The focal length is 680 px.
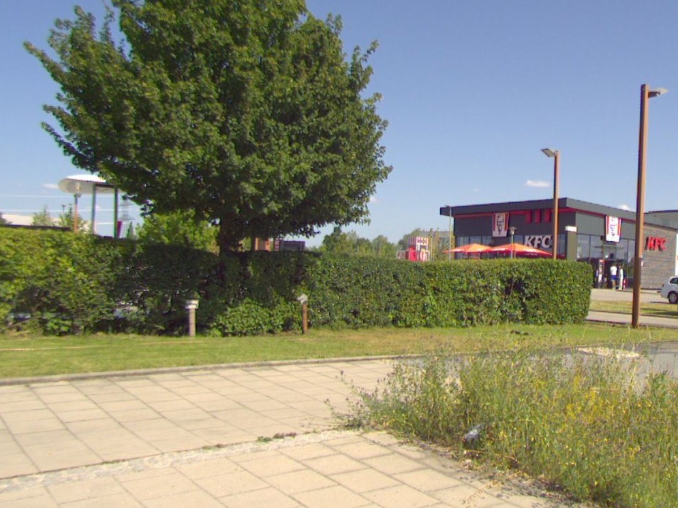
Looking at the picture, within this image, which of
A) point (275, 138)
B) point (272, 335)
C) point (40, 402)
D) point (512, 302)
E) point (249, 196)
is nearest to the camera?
point (40, 402)

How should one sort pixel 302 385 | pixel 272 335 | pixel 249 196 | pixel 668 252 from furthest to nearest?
pixel 668 252 → pixel 272 335 → pixel 249 196 → pixel 302 385

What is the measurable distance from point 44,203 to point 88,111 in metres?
47.1

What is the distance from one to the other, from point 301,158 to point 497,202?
155 ft

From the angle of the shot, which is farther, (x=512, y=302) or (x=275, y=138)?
(x=512, y=302)

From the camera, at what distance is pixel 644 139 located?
52.5 feet

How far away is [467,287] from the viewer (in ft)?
47.5

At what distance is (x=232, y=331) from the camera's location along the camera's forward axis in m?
11.4

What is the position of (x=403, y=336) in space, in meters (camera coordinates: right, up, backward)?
(1.09, -1.34, -11.29)

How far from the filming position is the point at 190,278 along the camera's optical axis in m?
11.0

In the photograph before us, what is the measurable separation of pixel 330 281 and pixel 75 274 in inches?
164

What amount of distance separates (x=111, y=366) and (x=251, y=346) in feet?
7.26

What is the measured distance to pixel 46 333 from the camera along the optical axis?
33.8ft

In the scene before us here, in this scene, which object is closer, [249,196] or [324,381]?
[324,381]

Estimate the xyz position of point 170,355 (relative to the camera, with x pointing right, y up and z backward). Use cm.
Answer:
(-196, -117, -830)

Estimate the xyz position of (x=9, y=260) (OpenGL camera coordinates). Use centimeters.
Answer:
(-440, -10, -988)

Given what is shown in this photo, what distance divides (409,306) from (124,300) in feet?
18.2

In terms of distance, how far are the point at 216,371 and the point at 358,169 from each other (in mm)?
4700

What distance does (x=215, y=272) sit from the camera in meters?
11.3

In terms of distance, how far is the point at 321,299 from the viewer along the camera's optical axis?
12278 mm

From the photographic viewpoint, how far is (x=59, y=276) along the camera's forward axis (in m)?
10.1

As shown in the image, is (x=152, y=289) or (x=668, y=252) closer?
(x=152, y=289)

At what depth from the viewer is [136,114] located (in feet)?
32.8
